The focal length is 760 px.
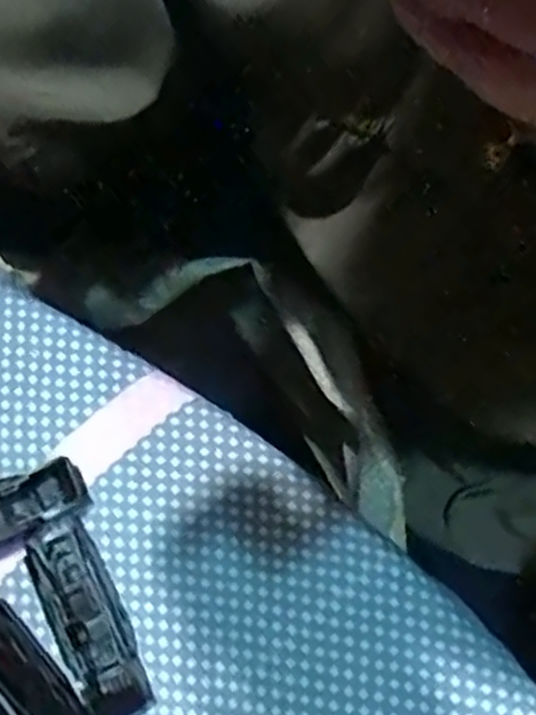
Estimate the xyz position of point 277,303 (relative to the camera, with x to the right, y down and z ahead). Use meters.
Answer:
(0.006, -0.036, 0.500)

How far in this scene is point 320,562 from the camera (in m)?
0.269

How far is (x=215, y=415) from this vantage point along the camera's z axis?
0.930 feet

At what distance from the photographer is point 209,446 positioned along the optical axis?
11.04 inches

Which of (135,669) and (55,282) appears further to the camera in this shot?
(55,282)

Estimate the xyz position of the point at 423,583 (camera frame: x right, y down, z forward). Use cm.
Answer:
(5.4, 7.9, 26.8)

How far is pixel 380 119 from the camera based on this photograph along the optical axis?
284 mm

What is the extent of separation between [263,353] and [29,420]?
358mm

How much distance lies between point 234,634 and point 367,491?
0.696 ft

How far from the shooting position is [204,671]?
263 millimetres

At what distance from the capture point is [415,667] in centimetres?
26.0

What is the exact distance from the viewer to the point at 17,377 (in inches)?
11.26

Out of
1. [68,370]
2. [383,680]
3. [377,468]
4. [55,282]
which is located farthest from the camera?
[55,282]

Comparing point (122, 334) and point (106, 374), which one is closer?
point (106, 374)

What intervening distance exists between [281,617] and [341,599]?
2.2 cm

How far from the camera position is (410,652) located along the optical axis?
10.30 inches

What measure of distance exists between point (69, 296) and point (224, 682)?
349 millimetres

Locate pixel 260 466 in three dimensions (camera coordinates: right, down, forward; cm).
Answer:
(-0.3, 4.0, 27.8)

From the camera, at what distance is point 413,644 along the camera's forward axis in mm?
262

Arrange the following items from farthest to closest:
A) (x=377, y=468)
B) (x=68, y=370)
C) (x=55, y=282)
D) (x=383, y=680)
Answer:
(x=55, y=282), (x=377, y=468), (x=68, y=370), (x=383, y=680)

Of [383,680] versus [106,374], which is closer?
[383,680]

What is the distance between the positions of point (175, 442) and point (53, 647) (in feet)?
0.269

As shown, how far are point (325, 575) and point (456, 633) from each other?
0.160ft
